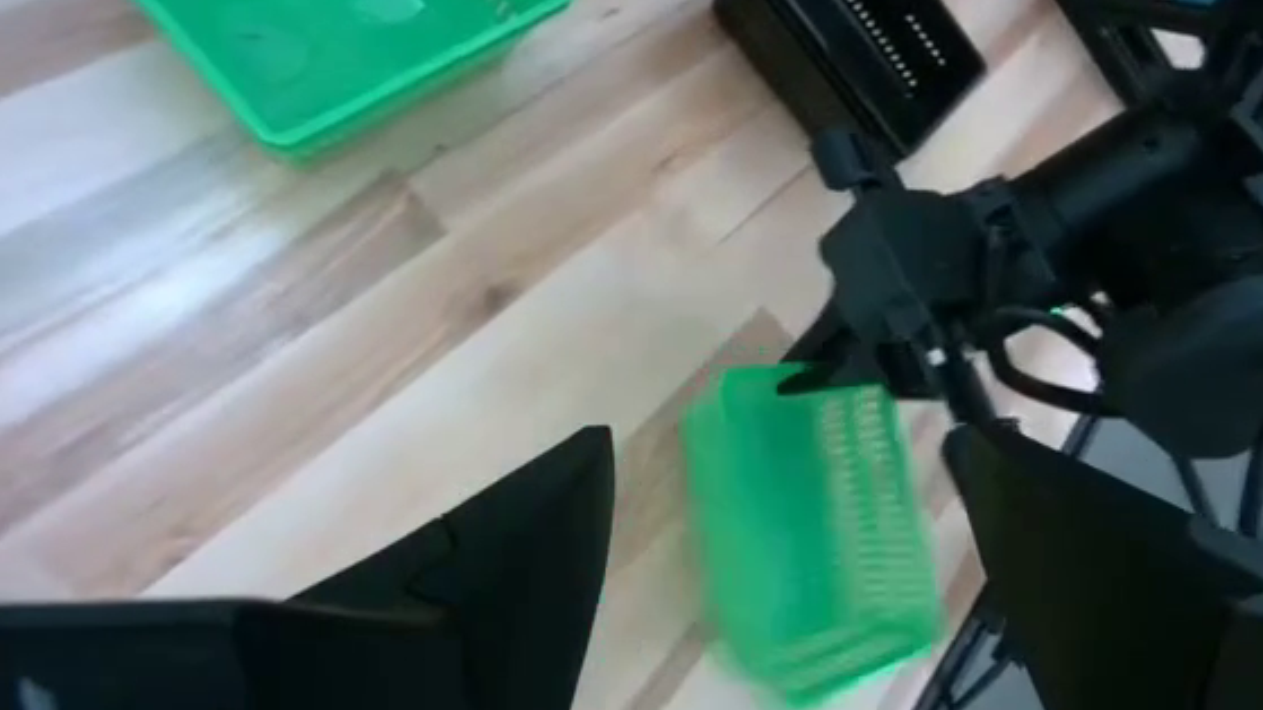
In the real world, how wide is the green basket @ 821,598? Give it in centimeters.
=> 11.3 cm
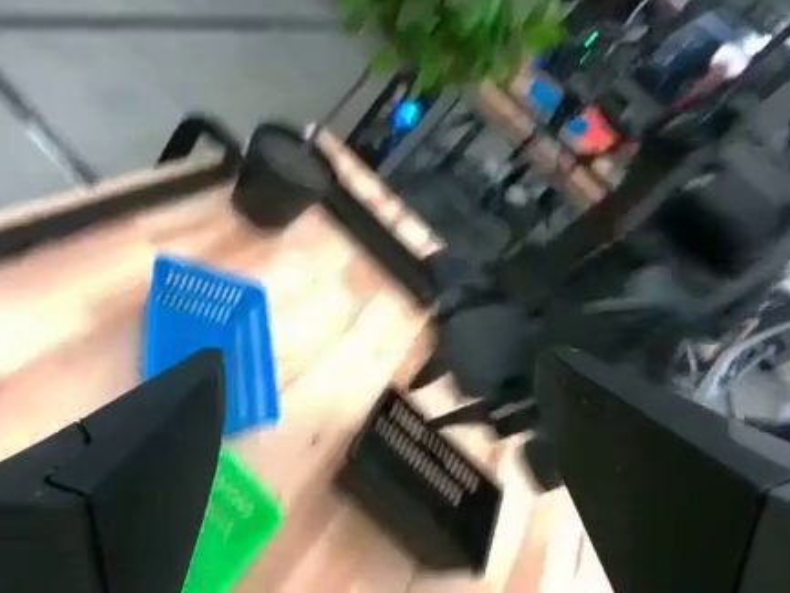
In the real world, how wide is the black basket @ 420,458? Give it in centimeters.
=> 16.4 cm
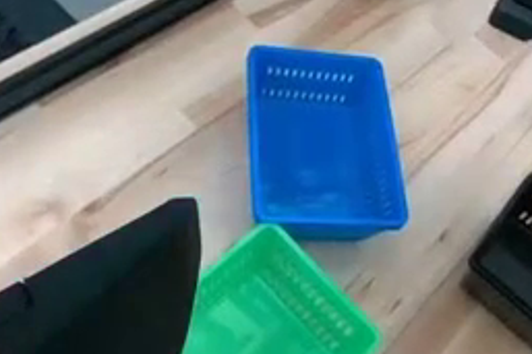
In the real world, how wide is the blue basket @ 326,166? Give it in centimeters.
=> 12.4 cm
